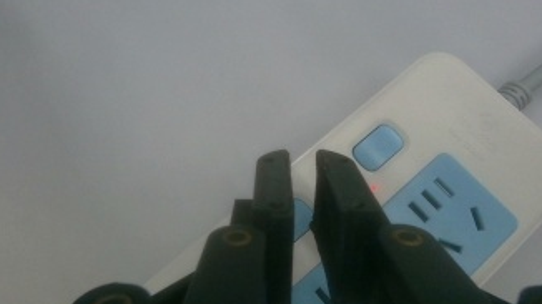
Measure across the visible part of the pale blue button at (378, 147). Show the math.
Actual span ≈ 1.1 cm
Edges: (367, 134), (388, 158)
Span in pixels = √((388 - 367)² + (158 - 134)²) = 32 px
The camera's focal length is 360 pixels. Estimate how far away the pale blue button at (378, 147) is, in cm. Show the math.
Distance = focal length · actual span / span in pixels = 360 · 1.1 / 32 = 12.4 cm
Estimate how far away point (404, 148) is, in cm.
12.8
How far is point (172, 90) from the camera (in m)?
0.165
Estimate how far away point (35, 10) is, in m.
0.179
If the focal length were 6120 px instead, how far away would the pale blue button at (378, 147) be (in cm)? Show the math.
Distance = focal length · actual span / span in pixels = 6120 · 1.1 / 32 = 210.4 cm
